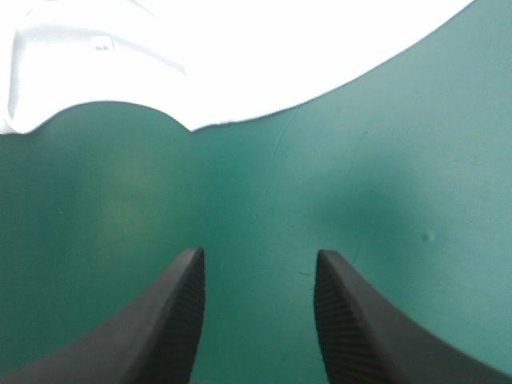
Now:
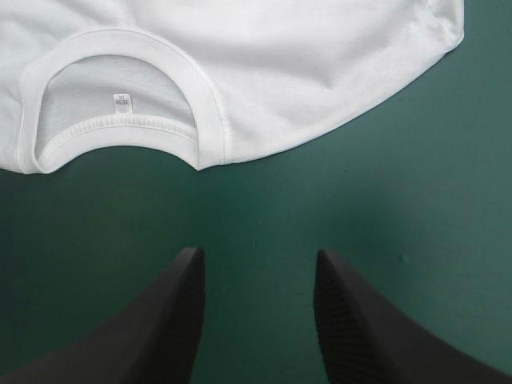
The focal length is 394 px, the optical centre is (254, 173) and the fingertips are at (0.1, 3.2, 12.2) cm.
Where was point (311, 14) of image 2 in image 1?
out of view
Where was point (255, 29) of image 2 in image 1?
out of view
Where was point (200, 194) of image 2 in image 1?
[194, 159]
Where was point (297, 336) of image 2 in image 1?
[300, 321]
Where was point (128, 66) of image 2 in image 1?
[107, 2]
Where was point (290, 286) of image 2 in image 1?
[295, 266]
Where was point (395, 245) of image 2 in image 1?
[419, 221]
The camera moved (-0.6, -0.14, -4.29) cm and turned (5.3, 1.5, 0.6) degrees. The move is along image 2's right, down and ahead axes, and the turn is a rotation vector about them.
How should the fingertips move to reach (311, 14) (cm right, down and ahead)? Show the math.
Match in image 1: out of view, so can't triangulate
Depth by eye ≈ 28.1 cm
Right of the camera ≈ 4.0 cm
Down from the camera ≈ -11.2 cm
Offset = (right, down, depth) - fingertips = (4.0, -11.2, 28.1) - (0.1, 3.2, 12.2) = (3.9, -14.4, 15.9) cm
Between the fingers? no
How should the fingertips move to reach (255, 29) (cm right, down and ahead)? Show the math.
Match in image 1: out of view, so can't triangulate
Depth by eye ≈ 29.4 cm
Right of the camera = (x - centre x) · depth / focal length = (255 - 254) · 29.4 / 394 = 0.1 cm
Down from the camera = (y - centre y) · depth / focal length = (29 - 173) · 29.4 / 394 = -10.7 cm
Offset = (right, down, depth) - fingertips = (0.1, -10.7, 29.4) - (0.1, 3.2, 12.2) = (0.0, -13.9, 17.2) cm
Between the fingers? no
